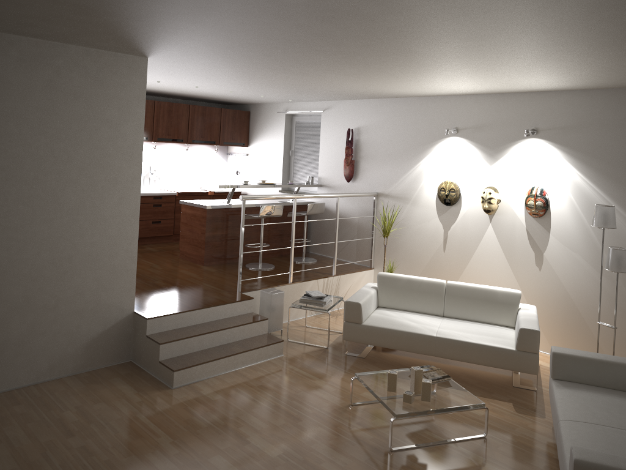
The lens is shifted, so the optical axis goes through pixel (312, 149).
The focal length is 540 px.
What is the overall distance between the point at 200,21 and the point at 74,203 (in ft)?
7.05

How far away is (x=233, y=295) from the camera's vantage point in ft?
18.5

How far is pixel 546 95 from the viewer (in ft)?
19.0

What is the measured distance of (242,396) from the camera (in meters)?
4.34

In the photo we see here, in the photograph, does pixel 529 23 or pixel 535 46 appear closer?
pixel 529 23

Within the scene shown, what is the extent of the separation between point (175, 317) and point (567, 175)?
4.20 meters

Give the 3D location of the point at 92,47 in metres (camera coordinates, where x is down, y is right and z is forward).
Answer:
(-0.87, -1.88, 4.56)

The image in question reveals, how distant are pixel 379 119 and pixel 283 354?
3.46 m

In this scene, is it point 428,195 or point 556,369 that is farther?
point 428,195

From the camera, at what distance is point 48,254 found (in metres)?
4.41

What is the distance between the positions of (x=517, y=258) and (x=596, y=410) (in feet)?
8.21

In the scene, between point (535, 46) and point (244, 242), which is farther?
point (244, 242)

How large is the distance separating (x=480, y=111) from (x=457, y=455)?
151 inches

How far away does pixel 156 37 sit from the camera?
400 centimetres

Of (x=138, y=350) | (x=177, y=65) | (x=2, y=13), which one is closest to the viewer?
(x=2, y=13)

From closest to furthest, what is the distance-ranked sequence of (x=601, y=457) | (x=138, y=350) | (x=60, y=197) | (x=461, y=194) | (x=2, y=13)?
(x=601, y=457), (x=2, y=13), (x=60, y=197), (x=138, y=350), (x=461, y=194)

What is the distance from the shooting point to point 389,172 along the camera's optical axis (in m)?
7.28

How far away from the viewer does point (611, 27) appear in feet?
9.91

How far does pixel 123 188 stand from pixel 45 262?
0.87m

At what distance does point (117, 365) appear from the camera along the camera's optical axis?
4817mm

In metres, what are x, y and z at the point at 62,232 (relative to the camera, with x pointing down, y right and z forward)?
(0.69, -2.10, 4.49)

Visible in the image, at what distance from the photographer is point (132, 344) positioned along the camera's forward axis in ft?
16.2

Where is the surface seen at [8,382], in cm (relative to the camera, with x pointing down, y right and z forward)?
(184, -241, 423)
